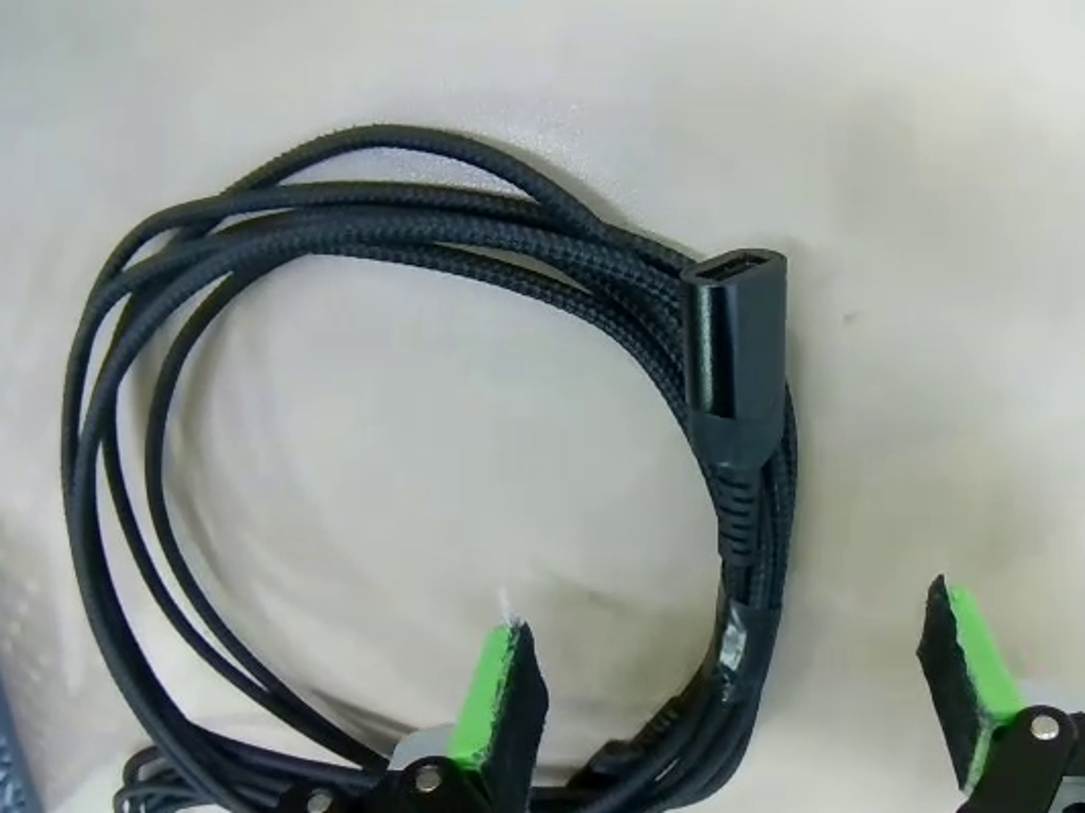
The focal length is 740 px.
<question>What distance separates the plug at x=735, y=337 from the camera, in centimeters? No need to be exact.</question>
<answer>10</answer>
